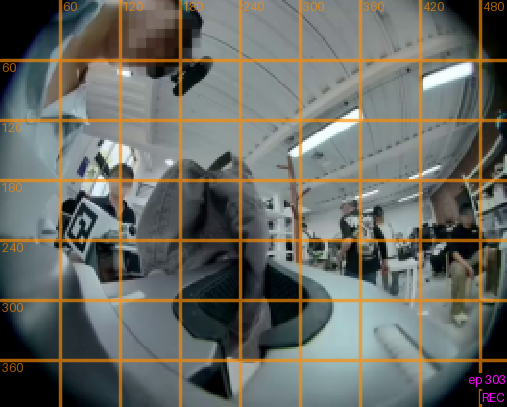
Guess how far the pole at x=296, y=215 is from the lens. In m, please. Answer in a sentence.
From the lens, the pole at x=296, y=215 is about 0.60 metres away.
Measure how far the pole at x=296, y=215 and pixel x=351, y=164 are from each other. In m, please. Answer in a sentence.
Measured point to point, the pole at x=296, y=215 and pixel x=351, y=164 are 3.05 metres apart.
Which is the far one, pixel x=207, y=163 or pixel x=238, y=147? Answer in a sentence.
Of pixel x=207, y=163 and pixel x=238, y=147, the more remote from the camera is pixel x=207, y=163.
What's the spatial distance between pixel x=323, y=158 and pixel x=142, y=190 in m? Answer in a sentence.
Going straight from pixel x=323, y=158 to pixel x=142, y=190 covers 8.08 metres.
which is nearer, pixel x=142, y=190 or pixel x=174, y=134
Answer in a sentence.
Looking at pixel x=142, y=190 and pixel x=174, y=134, what sits nearer the lens is pixel x=174, y=134.
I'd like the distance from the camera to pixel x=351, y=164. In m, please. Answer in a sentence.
From the viewpoint of this photo, pixel x=351, y=164 is 2.43 metres away.
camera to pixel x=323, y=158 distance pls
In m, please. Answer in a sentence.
Pixel x=323, y=158 appears at a camera distance of 2.00 metres.
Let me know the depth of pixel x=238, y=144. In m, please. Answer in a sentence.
The camera depth at pixel x=238, y=144 is 2.20 metres.
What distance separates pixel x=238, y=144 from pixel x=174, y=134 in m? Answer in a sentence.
The vector from pixel x=238, y=144 to pixel x=174, y=134 has a length of 1.25 metres.
